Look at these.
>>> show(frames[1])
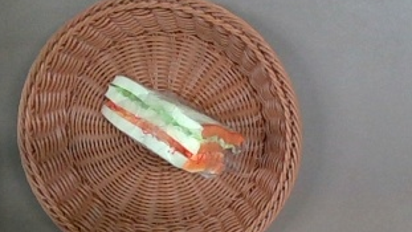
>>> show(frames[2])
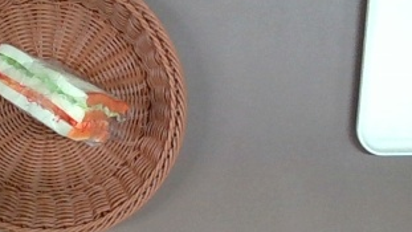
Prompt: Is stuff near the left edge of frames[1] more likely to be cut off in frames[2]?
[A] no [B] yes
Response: B

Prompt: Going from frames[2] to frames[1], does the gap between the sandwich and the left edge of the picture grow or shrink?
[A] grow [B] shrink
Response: A

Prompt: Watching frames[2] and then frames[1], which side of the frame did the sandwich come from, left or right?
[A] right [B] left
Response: B

